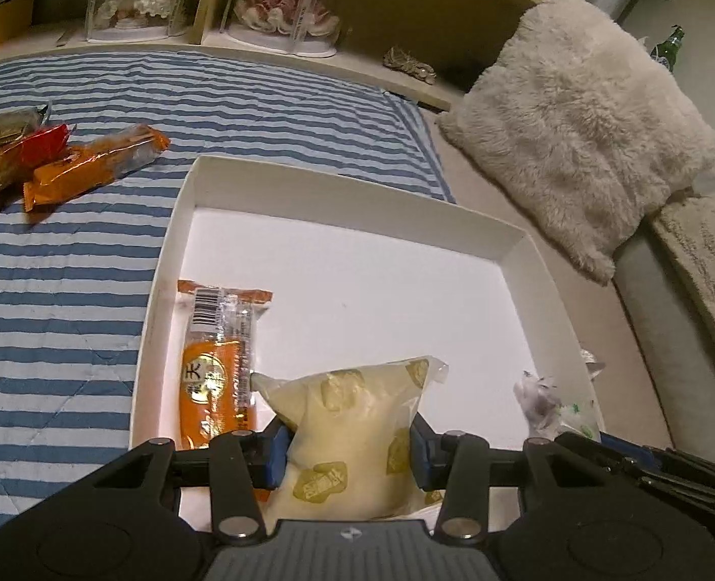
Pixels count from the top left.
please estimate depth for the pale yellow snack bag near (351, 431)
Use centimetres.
around 12.3 cm
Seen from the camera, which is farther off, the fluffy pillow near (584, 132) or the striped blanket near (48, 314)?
the fluffy pillow
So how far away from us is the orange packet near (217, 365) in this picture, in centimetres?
around 18.5 cm
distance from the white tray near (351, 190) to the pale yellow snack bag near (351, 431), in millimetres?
around 221 mm
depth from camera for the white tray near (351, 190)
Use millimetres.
around 302 mm
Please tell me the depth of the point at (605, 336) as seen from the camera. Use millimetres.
around 441 mm
